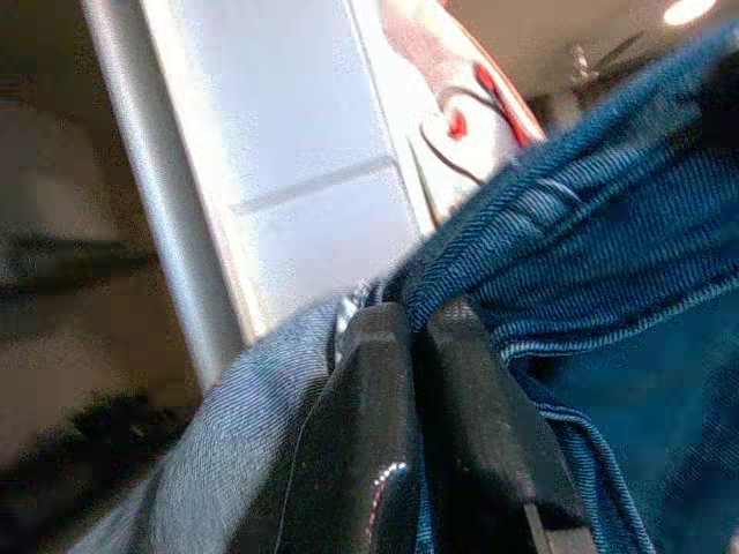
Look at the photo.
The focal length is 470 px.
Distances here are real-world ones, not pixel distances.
[request] How much distance lies between the spot at pixel column 236, row 421 and the spot at pixel column 587, row 458, point to point?
[reply] 8 cm
[request] Tell me the distance from the camera to the spot at pixel column 236, row 421.
[reply] 11 cm
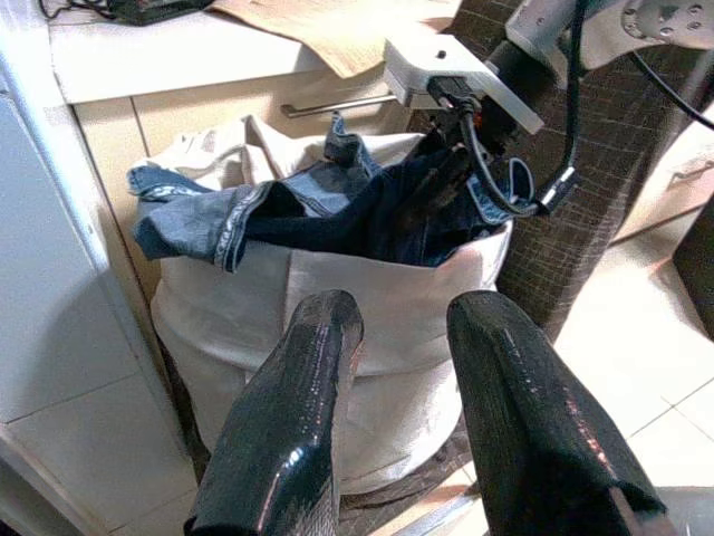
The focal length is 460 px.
[request] How much distance lies between the spot at pixel column 324, row 439 and the spot at pixel column 106, row 392, point to point?
[reply] 46 cm
[request] Tell me the distance from the camera to the spot at pixel column 384, row 428.
[reply] 47 cm
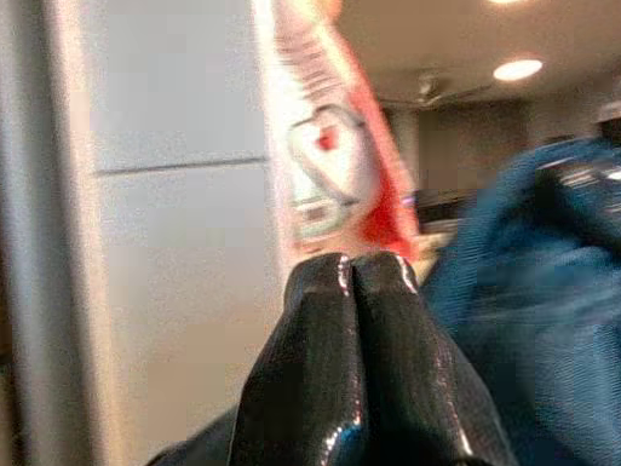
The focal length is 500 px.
[request] How much distance lies between the spot at pixel column 316, row 226 and the spot at pixel column 124, row 41, point to point?
[reply] 22 cm
[request] Tell me the distance from the camera to the spot at pixel column 316, row 226.
[reply] 45 cm
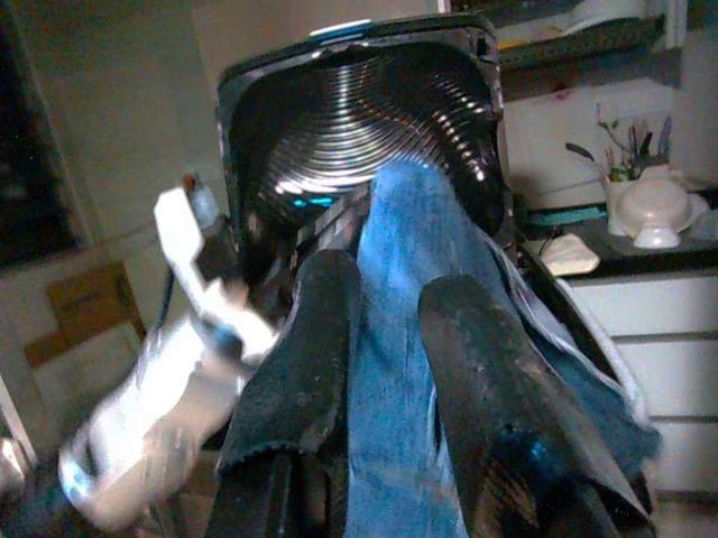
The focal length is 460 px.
[request] How much distance lies between the spot at pixel column 223, row 172 and the spot at pixel column 126, row 413, point to point?
[reply] 62 cm
[request] Tell me the distance from the camera to the spot at pixel column 486, row 342.
[reply] 7 cm
